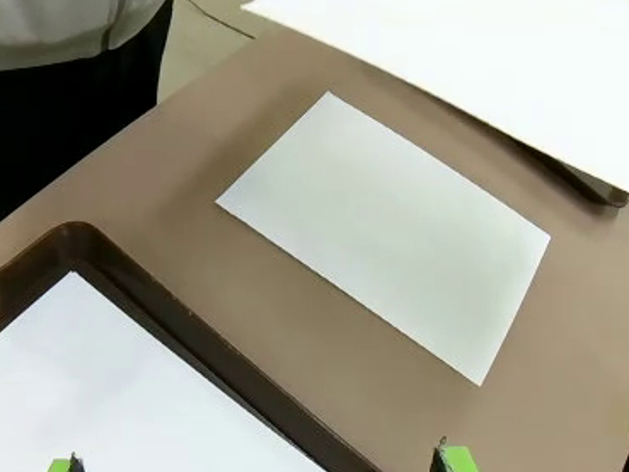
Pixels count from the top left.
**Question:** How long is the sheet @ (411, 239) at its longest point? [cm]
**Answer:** 29.4 centimeters

